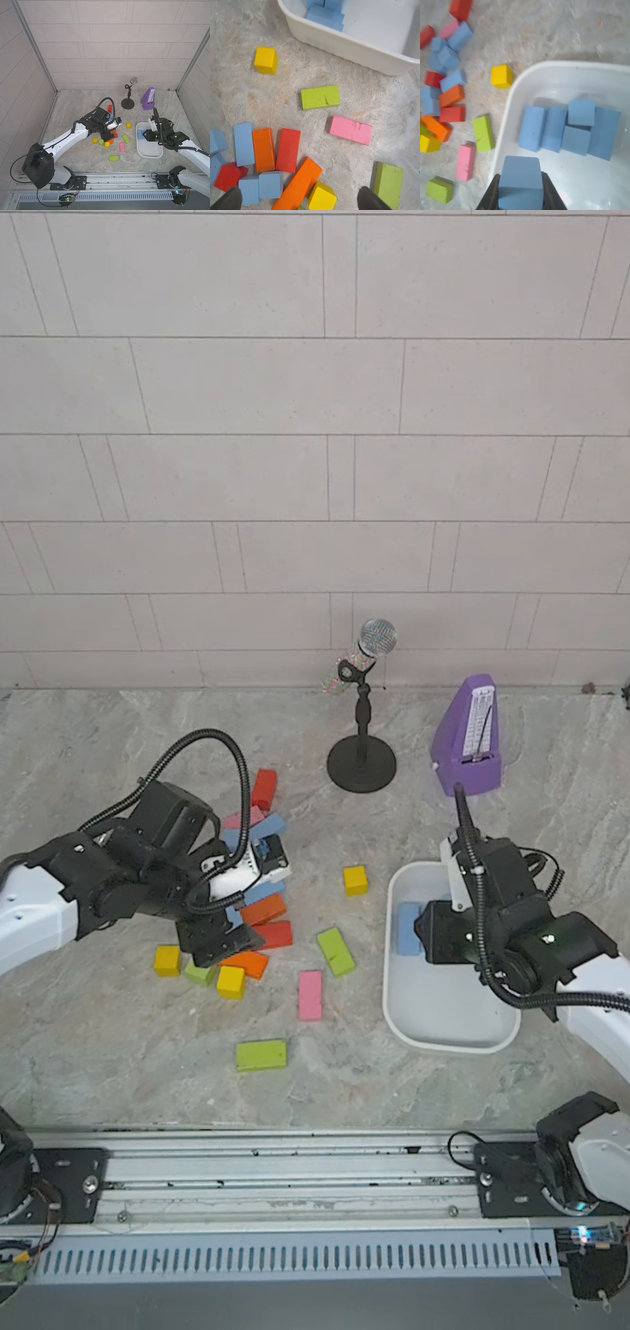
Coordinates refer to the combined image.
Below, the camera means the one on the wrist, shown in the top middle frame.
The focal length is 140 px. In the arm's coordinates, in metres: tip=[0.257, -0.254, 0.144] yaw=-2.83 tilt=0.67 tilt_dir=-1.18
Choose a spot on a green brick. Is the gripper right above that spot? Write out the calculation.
Green brick: at (320, 97)
Spot straight below the gripper: (305, 164)
Gap right in the picture ≈ 0.023 m
Gap up in the picture ≈ 0.092 m
Picture right, in the arm's axes = (cos(yaw), sin(yaw)) = (cos(-2.83), sin(-2.83)) = (-0.952, -0.307)
Picture up, in the arm's axes = (-sin(yaw), cos(yaw)) = (0.307, -0.952)
Move = gap right × picture right + gap up × picture up = 0.023 × (-0.952, -0.307) + 0.092 × (0.307, -0.952) = (0.006, -0.095) m
Goal = tip + move = (0.257, -0.254) + (0.006, -0.095) = (0.263, -0.349) m
Distance to move = √(0.006² + (-0.095)²) = 0.095 m
Lined up (within 0.02 m)? 0.095 ≥ 0.02, so no
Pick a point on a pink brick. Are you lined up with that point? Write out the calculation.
Pink brick: at (350, 130)
Spot straight below the gripper: (305, 164)
Gap right in the picture ≈ 0.067 m
Gap up in the picture ≈ 0.046 m
Picture right, in the arm's axes = (cos(yaw), sin(yaw)) = (cos(-2.83), sin(-2.83)) = (-0.952, -0.307)
Picture up, in the arm's axes = (-sin(yaw), cos(yaw)) = (0.307, -0.952)
Move = gap right × picture right + gap up × picture up = 0.067 × (-0.952, -0.307) + 0.046 × (0.307, -0.952) = (-0.050, -0.064) m
Goal = tip + move = (0.257, -0.254) + (-0.050, -0.064) = (0.207, -0.318) m
Distance to move = √((-0.050)² + (-0.064)²) = 0.081 m
Lined up (within 0.02 m)? 0.081 ≥ 0.02, so no
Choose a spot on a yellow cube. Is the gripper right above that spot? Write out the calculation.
Yellow cube: at (266, 61)
Spot straight below the gripper: (305, 164)
Gap right in the picture ≈ -0.059 m
Gap up in the picture ≈ 0.144 m
Picture right, in the arm's axes = (cos(yaw), sin(yaw)) = (cos(-2.83), sin(-2.83)) = (-0.952, -0.307)
Picture up, in the arm's axes = (-sin(yaw), cos(yaw)) = (0.307, -0.952)
Move = gap right × picture right + gap up × picture up = -0.059 × (-0.952, -0.307) + 0.144 × (0.307, -0.952) = (0.100, -0.119) m
Goal = tip + move = (0.257, -0.254) + (0.100, -0.119) = (0.357, -0.373) m
Distance to move = √(0.100² + (-0.119)²) = 0.155 m
Lined up (within 0.02 m)? 0.155 ≥ 0.02, so no
